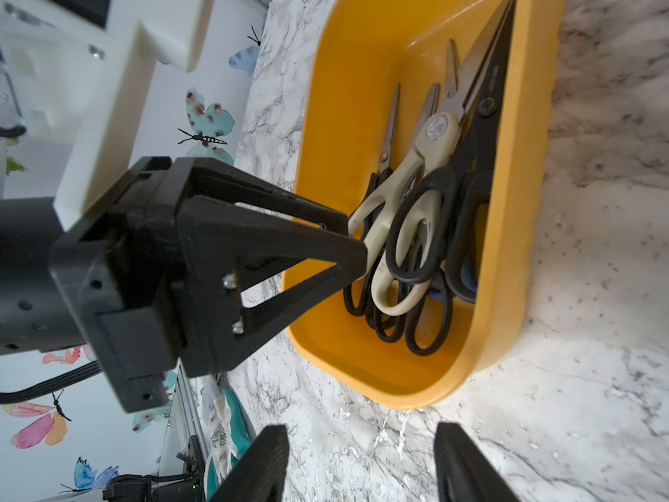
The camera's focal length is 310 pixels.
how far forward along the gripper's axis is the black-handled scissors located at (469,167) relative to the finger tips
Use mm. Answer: Close to 94 millimetres.
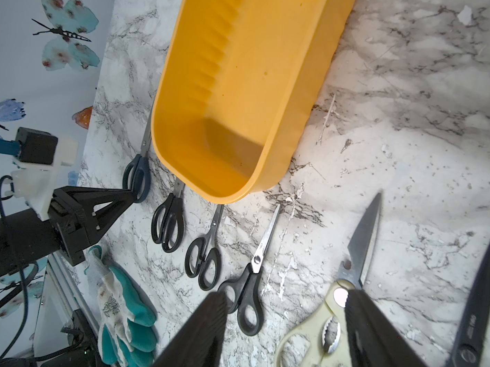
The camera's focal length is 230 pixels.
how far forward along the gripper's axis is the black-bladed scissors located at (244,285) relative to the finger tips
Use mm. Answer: Close to 114 millimetres.
